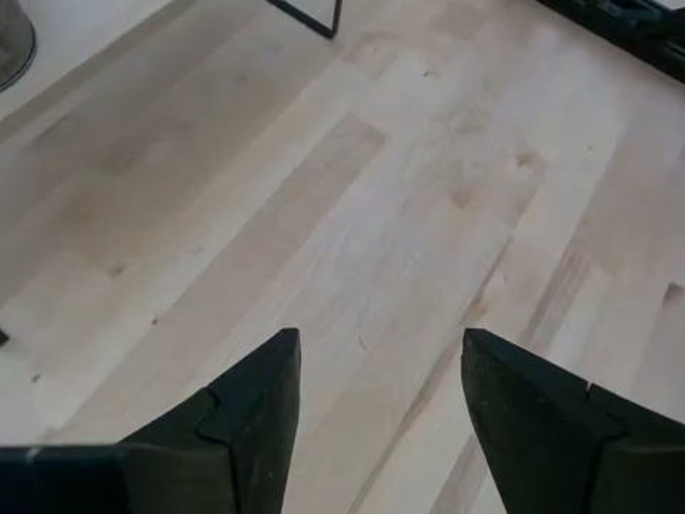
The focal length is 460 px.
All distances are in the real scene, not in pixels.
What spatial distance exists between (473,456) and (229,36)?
436mm

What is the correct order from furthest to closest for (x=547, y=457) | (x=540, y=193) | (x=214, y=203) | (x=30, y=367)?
(x=540, y=193) → (x=214, y=203) → (x=30, y=367) → (x=547, y=457)

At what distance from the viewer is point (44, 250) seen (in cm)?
34.6

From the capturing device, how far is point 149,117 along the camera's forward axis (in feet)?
1.334

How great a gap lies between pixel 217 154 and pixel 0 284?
0.192 m

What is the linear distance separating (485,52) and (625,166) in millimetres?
186

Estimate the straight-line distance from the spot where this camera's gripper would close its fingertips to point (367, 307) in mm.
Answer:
257

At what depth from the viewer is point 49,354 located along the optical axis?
318 millimetres

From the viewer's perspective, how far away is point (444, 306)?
0.376 meters

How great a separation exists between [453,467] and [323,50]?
0.397 meters

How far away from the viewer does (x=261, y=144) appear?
1.352 feet

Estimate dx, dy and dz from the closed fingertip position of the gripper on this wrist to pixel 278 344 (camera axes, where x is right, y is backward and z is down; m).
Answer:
(-0.021, 0.014, -0.002)

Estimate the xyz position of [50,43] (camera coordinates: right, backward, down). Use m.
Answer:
(-0.156, -0.242, -0.114)

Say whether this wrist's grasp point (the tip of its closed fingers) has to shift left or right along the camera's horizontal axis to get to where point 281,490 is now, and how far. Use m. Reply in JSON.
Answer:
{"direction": "left", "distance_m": 0.020}

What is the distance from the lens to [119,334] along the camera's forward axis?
1.082 feet

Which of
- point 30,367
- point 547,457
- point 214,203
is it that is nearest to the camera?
point 547,457

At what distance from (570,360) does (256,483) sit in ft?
1.195

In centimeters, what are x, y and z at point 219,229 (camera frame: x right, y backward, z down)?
(-10.0, -37.4, -2.3)

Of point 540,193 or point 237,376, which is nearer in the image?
point 237,376

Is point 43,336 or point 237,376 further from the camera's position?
point 43,336

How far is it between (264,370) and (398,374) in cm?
28.1

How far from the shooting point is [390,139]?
43.4 centimetres

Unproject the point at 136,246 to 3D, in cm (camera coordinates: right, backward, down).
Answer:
(-16.2, -35.8, -0.8)

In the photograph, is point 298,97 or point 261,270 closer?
point 261,270

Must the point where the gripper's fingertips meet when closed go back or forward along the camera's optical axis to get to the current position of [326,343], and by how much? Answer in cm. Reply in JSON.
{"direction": "forward", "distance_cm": 24.0}

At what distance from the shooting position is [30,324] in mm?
324

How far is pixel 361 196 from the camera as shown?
0.406m
